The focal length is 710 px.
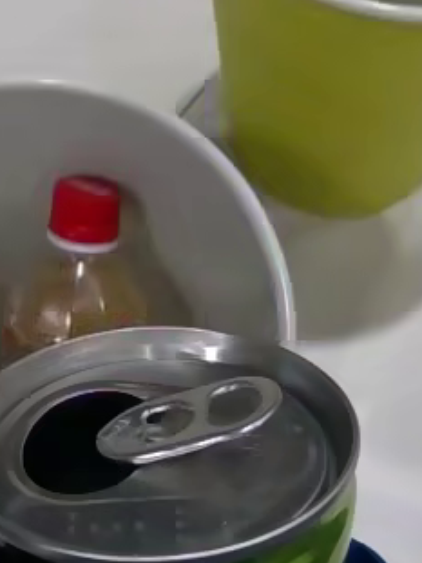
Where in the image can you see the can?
(154, 527)

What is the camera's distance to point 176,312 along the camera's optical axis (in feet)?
1.144

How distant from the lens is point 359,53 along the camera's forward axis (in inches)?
12.84

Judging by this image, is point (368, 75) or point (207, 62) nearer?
point (368, 75)

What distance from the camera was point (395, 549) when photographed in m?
0.420

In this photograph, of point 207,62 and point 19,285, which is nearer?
point 19,285

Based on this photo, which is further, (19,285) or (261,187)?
(261,187)

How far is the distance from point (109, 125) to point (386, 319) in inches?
9.93

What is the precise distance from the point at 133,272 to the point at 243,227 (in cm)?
7.7

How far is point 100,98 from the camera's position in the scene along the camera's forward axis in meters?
0.284

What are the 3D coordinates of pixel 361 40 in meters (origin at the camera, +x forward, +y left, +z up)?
(0.317, -0.065, 0.104)

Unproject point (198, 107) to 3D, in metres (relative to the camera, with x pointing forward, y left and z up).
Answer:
(0.529, 0.010, 0.127)

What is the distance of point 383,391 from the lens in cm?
45.2

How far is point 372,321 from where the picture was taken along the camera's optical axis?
1.538 feet

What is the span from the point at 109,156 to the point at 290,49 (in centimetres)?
11.1

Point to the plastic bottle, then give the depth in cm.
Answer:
(75,285), 32.3 cm

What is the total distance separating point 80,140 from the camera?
0.300 m

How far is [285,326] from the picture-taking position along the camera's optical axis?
0.810 ft

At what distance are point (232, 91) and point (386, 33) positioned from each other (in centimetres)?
15.3
